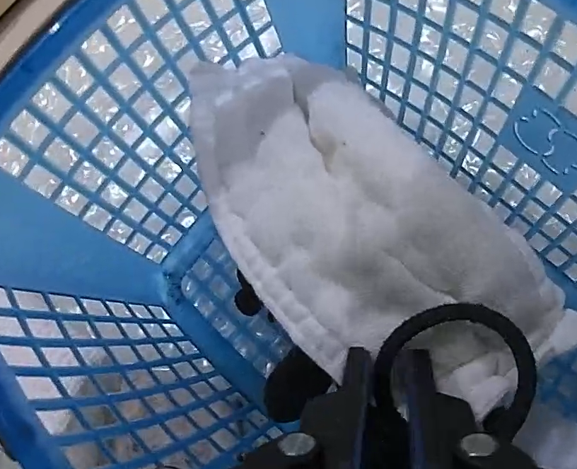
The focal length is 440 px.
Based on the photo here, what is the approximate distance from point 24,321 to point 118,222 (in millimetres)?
70

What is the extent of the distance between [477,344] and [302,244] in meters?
0.06

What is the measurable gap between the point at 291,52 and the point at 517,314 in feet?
0.47

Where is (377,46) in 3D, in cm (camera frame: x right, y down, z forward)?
(3.4, -7.9, 16.7)

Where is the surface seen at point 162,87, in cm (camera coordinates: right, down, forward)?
(-5.1, -5.7, 15.9)

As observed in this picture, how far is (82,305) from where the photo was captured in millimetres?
153

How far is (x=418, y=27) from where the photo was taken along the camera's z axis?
14.1cm

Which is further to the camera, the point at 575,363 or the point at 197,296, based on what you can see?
the point at 197,296

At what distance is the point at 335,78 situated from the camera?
0.16 meters

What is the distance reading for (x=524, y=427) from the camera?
15.8 cm

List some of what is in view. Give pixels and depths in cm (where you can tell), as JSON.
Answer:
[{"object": "fluffy white cloth", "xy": [351, 211], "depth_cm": 13.4}, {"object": "black elastic ring", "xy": [513, 346]}]

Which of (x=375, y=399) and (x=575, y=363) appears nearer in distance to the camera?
(x=375, y=399)

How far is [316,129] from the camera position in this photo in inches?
5.93

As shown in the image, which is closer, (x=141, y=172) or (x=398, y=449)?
(x=398, y=449)

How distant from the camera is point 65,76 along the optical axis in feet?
0.41

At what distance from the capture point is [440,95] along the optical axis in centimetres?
16.1

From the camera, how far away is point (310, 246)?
0.439 ft

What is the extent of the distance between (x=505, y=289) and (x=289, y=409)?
0.09m
